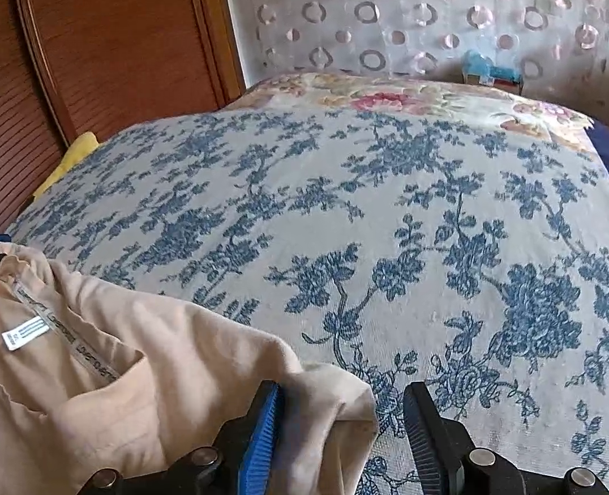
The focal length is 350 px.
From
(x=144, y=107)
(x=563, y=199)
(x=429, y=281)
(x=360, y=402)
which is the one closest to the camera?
(x=360, y=402)

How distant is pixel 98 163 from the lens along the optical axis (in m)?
0.374

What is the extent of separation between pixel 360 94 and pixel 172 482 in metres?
1.295

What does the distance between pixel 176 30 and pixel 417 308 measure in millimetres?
1301

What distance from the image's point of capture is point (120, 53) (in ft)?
2.819

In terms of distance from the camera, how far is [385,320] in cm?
16.9

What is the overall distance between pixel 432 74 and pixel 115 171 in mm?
1949

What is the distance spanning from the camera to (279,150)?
0.968ft

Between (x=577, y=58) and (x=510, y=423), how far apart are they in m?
2.161

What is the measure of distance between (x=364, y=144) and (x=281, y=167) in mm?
70

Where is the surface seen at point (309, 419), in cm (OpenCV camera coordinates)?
(0.1, 5.5, 10.4)

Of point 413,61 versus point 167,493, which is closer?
point 167,493

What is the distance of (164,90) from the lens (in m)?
1.069

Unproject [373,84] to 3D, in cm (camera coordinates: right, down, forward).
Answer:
(25.3, -65.4, 127.3)

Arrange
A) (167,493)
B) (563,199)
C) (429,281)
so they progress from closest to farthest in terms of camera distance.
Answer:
(167,493) < (429,281) < (563,199)

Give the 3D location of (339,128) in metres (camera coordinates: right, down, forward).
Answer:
(0.030, -0.108, 0.307)

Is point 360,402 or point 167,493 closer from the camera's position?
point 167,493

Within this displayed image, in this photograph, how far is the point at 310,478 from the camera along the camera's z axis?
3.61 inches

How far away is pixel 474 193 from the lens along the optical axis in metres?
0.225

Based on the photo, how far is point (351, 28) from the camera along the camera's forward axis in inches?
70.31

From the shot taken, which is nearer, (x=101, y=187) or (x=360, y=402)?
(x=360, y=402)

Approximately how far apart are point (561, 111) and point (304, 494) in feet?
4.748

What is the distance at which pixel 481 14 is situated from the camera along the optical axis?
4.736 feet
